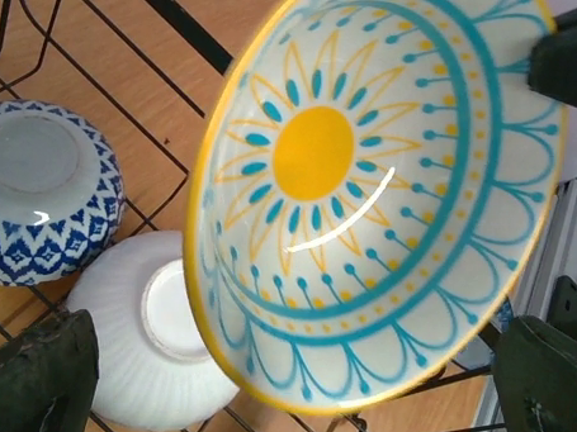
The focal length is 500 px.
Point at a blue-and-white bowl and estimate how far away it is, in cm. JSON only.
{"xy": [18, 189], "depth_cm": 25.8}
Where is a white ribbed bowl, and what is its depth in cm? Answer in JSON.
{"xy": [161, 384], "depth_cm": 24.8}
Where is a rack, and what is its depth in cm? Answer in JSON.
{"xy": [34, 56], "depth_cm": 38.2}
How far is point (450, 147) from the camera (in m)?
0.167
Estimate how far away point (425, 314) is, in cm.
15.7
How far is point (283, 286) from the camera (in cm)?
15.1
